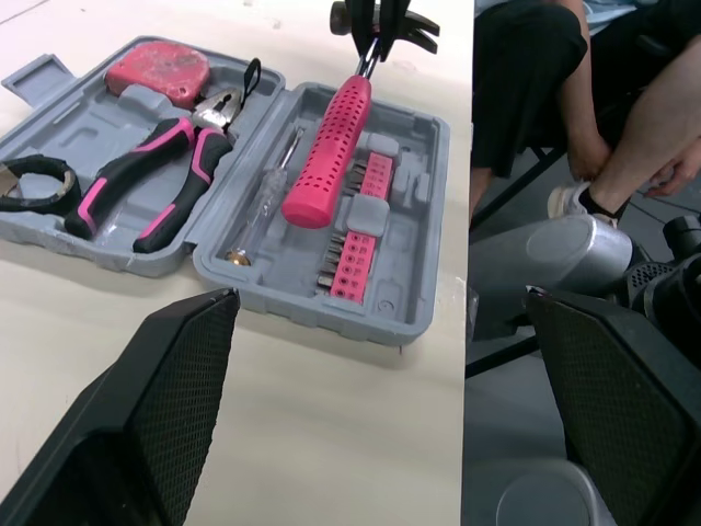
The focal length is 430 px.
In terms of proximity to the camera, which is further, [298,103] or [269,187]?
[298,103]

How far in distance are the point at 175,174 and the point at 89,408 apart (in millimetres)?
219

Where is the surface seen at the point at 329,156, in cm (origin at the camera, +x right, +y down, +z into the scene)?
(-0.9, -5.1, 20.2)

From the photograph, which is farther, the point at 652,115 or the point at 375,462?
the point at 652,115

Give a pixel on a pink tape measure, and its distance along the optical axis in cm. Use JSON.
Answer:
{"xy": [165, 68], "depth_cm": 30.4}

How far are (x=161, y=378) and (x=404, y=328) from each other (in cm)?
14.7

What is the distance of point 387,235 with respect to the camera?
25.3 cm

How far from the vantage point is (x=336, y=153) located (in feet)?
0.672

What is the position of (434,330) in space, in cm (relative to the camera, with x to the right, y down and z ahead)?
(4.5, 3.5, 22.4)

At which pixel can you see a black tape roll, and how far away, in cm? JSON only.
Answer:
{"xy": [27, 181], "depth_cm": 22.8}

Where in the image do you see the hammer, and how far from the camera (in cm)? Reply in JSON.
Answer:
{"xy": [330, 144], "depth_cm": 20.8}

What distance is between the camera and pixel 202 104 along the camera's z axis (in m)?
0.291

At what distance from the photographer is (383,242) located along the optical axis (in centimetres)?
24.9

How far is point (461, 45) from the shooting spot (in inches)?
19.01

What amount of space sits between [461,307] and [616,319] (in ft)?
0.550

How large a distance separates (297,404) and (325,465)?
0.090 feet

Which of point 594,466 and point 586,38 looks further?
point 586,38

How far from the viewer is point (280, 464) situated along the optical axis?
173 millimetres

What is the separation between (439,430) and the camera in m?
0.192

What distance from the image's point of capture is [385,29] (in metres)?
0.245
